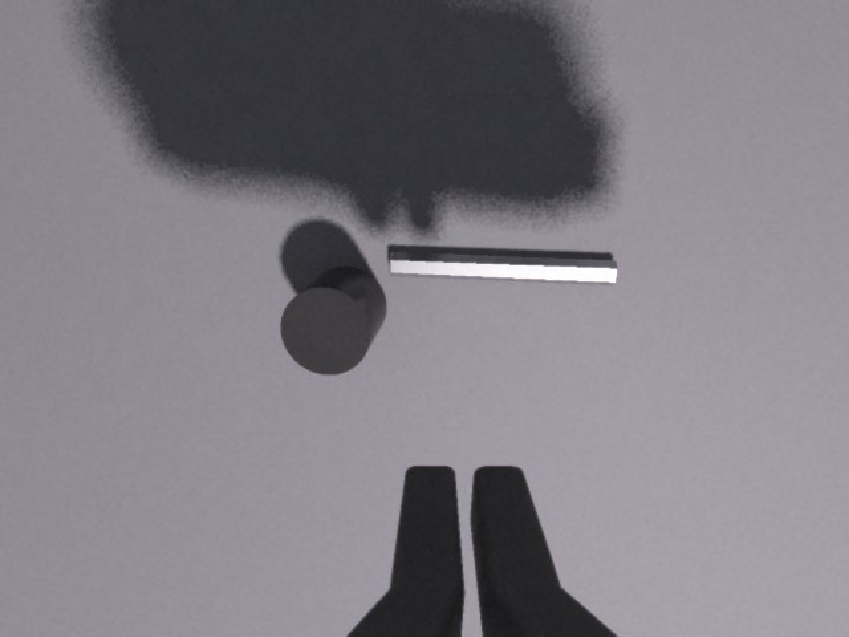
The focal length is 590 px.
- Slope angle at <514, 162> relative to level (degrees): 0
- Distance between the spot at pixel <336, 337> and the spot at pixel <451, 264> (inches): 1.6
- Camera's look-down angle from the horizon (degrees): 71
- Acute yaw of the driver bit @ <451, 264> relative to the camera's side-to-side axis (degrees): 1
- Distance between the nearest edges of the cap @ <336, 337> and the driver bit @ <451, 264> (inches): 0.2
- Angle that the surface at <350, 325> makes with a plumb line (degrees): 90
